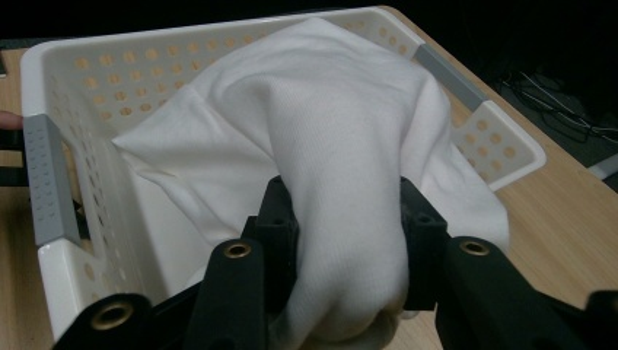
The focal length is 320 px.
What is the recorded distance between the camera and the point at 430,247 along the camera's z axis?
74 mm

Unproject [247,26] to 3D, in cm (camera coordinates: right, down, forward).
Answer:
(-4.9, -12.1, 25.6)

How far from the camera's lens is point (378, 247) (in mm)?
71

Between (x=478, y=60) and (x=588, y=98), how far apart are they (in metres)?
0.786

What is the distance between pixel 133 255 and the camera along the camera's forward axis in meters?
0.212

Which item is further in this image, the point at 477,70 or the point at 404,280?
the point at 477,70

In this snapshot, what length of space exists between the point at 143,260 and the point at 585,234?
1.266 feet

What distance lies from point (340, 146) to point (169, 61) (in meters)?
0.219

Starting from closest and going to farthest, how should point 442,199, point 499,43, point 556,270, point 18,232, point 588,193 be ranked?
point 442,199
point 18,232
point 556,270
point 588,193
point 499,43

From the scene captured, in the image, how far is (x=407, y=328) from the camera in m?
0.218

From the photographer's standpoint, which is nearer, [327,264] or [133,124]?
[327,264]

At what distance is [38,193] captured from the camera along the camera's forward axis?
144 millimetres

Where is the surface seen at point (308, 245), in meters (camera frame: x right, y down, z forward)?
(0.000, 0.016, 0.074)

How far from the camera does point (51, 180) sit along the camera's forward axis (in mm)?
149

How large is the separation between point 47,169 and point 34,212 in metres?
0.022

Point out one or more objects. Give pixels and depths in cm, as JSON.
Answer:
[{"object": "white perforated basket", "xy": [44, 80], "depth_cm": 18.6}, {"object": "white cloth", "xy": [328, 146], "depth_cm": 7.9}]

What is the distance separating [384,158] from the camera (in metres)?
0.080

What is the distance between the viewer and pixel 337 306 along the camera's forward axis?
0.073 meters
